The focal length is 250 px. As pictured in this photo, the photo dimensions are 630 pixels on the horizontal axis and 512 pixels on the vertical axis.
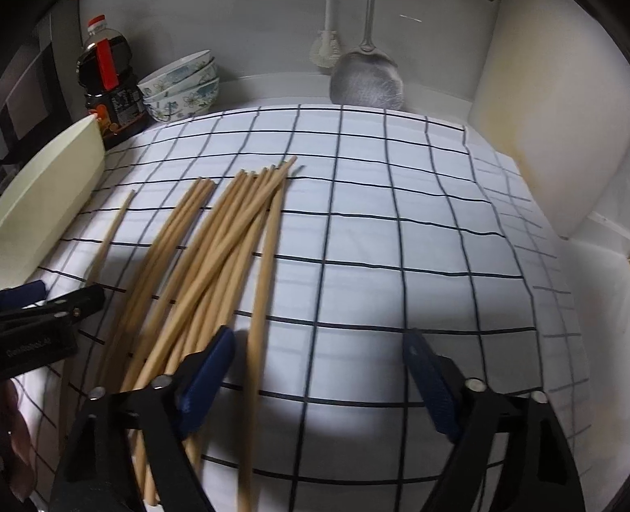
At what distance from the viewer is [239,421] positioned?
3.63 inches

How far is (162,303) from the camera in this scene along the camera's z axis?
12.4 cm

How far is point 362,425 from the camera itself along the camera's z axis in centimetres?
9.2

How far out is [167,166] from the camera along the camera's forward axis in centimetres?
21.8

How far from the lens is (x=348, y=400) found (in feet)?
0.33

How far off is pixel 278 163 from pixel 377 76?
6.94 inches

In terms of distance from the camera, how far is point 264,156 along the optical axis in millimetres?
217

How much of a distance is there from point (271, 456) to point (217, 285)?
9.4 centimetres

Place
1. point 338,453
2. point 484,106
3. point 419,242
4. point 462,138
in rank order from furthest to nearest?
point 484,106
point 462,138
point 419,242
point 338,453

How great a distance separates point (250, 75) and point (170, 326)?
38.9cm

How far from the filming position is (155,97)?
0.753ft

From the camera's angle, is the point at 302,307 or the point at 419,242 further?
the point at 419,242

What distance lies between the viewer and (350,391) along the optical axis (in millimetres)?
102

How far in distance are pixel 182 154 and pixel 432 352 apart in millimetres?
282

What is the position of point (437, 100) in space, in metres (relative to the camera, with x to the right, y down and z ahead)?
(0.198, -0.259, 0.318)

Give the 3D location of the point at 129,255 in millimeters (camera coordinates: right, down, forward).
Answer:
(-139, -3, 150)

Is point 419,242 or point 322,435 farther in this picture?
point 419,242
